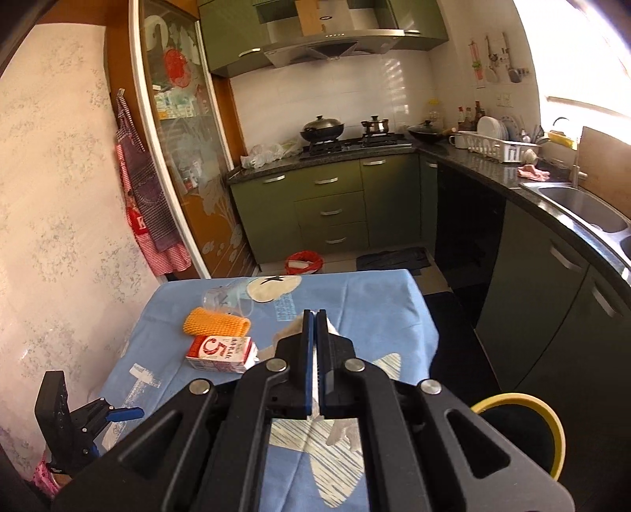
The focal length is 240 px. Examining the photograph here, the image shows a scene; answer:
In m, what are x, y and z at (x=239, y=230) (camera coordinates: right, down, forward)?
(-0.523, -0.208, 1.687)

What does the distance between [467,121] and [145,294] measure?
2149 mm

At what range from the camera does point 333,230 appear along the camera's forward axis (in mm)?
1656

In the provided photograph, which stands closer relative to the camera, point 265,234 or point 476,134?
point 476,134

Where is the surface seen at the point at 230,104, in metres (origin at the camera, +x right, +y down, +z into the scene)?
(-0.654, -1.245, 1.583)

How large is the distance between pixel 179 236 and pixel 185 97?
82.3cm

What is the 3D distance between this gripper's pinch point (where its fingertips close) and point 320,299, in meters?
0.32

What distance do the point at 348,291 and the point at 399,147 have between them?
1299mm

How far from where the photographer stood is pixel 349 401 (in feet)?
0.21

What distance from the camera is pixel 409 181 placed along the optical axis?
143.0 centimetres

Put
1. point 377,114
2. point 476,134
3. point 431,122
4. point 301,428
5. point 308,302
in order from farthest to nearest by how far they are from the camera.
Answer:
point 377,114 → point 431,122 → point 476,134 → point 308,302 → point 301,428

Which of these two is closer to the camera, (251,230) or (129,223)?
(129,223)

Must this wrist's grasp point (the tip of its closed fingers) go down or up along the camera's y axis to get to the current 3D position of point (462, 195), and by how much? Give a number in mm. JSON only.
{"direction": "up", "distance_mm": 321}

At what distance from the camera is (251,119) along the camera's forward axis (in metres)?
1.71

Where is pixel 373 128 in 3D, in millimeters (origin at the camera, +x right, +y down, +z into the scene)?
(428, -916, 1485)

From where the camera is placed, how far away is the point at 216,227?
1359 mm

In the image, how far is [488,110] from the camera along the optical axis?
3.299 ft

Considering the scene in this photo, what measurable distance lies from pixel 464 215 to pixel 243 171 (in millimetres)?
1390

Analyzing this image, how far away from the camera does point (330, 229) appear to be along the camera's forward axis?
1657 millimetres

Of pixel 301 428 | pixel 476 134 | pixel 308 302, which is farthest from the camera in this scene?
pixel 476 134

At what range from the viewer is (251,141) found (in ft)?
5.94

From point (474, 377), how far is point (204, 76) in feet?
7.64

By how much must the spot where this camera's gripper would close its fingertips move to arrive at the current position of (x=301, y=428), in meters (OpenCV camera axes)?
(-0.015, 0.180, 0.127)

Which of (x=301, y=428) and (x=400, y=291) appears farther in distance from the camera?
(x=400, y=291)

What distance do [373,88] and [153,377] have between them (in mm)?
2115

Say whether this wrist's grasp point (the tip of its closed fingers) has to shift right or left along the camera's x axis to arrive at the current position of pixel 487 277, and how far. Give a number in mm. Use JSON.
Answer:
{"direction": "right", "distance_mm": 716}

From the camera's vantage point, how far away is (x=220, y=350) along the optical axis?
1.150 feet
